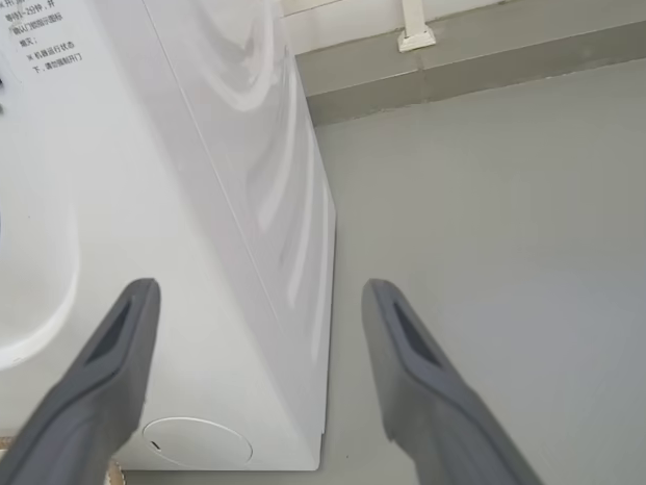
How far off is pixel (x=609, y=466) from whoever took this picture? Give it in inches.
17.8
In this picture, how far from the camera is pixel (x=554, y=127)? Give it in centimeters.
78.7
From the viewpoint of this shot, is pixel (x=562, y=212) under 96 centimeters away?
Yes.
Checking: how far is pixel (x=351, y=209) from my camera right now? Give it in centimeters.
75.8
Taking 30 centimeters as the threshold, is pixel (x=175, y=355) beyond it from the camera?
Yes.
